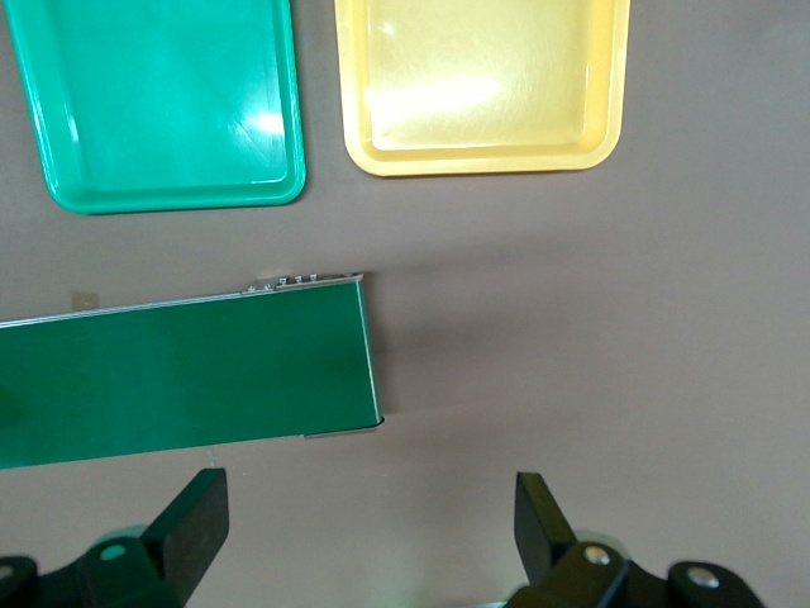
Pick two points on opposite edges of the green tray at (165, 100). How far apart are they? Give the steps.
True size ≈ 25.0 cm
Edge pixels: (30, 108), (297, 94)
Size in pixels = √((297 − 30)² + (108 − 94)²) = 267 px
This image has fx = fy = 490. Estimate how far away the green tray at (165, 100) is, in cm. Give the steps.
Distance from the camera = focal length × true size / size in pixels = 490 × 25.0 / 267 = 45.9 cm
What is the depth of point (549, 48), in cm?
47.3
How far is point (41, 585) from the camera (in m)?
0.102
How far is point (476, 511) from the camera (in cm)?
60.7
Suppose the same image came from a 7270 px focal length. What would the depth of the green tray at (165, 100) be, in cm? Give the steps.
Distance from the camera = focal length × true size / size in pixels = 7270 × 25.0 / 267 = 680.7 cm
